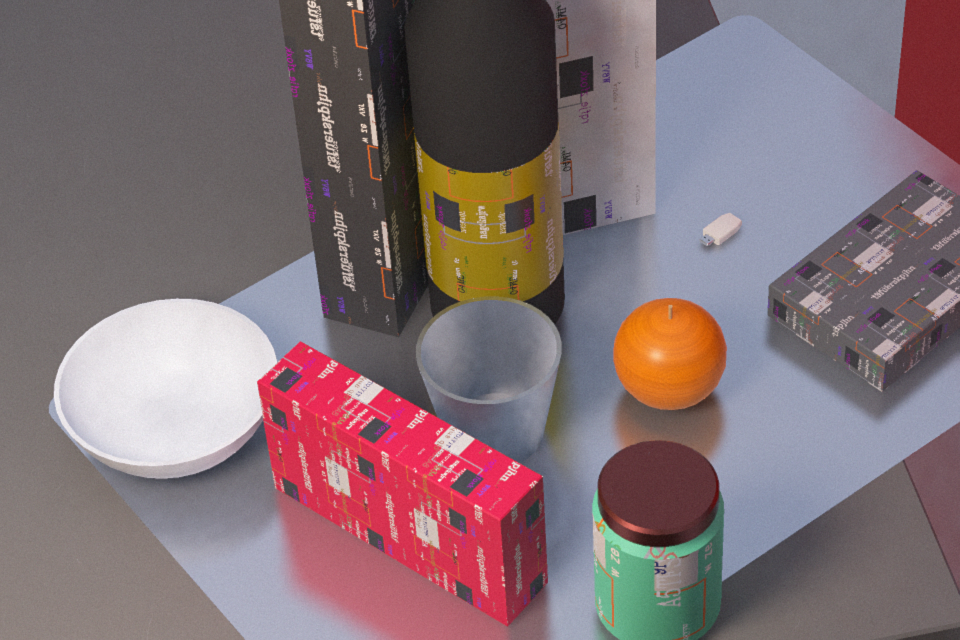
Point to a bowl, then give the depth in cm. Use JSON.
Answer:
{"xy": [164, 387], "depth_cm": 156.4}

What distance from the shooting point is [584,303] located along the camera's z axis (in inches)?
63.09

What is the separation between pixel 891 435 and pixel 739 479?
0.329 feet

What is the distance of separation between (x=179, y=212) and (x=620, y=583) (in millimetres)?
473

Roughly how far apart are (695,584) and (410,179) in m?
0.331

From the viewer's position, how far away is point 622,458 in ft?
4.488

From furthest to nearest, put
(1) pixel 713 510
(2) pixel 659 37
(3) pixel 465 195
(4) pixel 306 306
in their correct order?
(2) pixel 659 37
(4) pixel 306 306
(3) pixel 465 195
(1) pixel 713 510

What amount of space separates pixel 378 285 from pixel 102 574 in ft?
0.830

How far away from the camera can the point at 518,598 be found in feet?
4.668

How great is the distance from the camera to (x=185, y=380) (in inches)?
61.67

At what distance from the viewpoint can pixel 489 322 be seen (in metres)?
1.515

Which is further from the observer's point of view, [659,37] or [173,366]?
[659,37]

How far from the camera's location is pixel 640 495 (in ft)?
4.427

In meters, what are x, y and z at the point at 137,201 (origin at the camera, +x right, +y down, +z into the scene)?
(-0.235, -0.081, 1.690)

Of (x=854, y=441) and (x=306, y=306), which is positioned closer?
(x=854, y=441)

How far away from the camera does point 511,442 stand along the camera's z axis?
1488 mm

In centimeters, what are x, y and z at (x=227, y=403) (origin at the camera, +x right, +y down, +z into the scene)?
(-15.9, 5.3, 155.2)

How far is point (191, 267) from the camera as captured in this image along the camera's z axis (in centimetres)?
164.4
